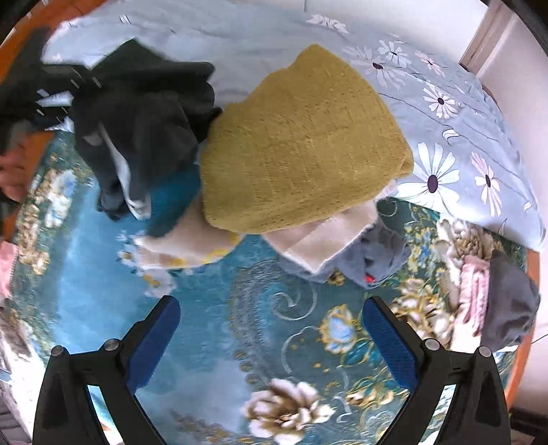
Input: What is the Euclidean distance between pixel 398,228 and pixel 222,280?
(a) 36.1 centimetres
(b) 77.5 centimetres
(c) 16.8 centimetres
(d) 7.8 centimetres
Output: a
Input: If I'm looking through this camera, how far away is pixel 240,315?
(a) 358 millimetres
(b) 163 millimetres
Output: a
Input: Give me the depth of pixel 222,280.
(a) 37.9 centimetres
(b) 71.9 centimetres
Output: a
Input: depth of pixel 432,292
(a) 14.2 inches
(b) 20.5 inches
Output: a
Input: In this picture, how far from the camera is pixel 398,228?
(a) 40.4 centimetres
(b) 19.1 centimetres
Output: a
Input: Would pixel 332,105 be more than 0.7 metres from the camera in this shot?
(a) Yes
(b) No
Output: b
